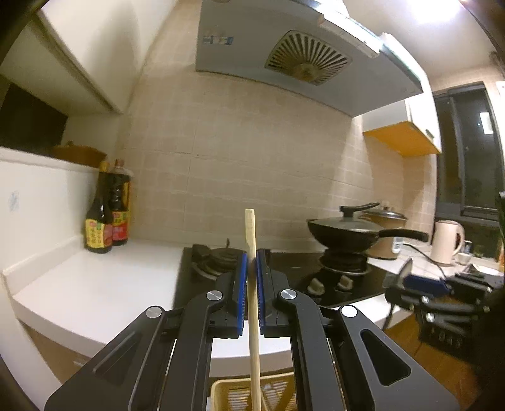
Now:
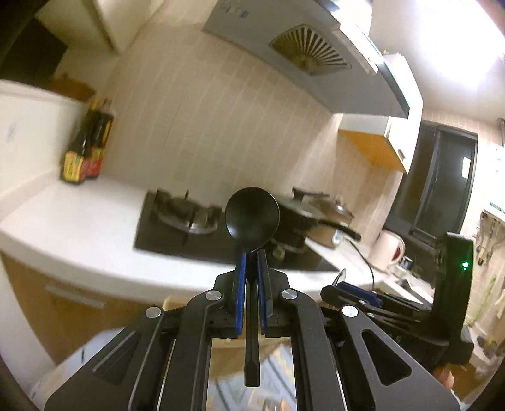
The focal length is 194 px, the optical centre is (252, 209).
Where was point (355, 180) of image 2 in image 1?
[395, 180]
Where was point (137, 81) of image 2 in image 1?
[145, 137]
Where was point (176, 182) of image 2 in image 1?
[211, 233]
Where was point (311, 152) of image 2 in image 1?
[344, 164]
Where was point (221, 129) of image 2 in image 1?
[246, 166]
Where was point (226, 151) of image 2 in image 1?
[257, 188]
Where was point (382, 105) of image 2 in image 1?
[395, 88]
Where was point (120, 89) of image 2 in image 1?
[130, 149]
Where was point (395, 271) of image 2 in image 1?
[459, 259]
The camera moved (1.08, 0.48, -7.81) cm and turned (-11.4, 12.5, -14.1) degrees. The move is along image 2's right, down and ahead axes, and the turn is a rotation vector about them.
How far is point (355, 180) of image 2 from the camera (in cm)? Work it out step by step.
Same point in image 1: (395, 180)
Lens distortion: too large to triangulate
Depth by eye ≈ 132.4 cm
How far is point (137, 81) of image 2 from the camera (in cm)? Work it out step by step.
Same point in image 1: (145, 137)
Lens distortion: too large to triangulate
Depth by eye ≈ 56.2 cm
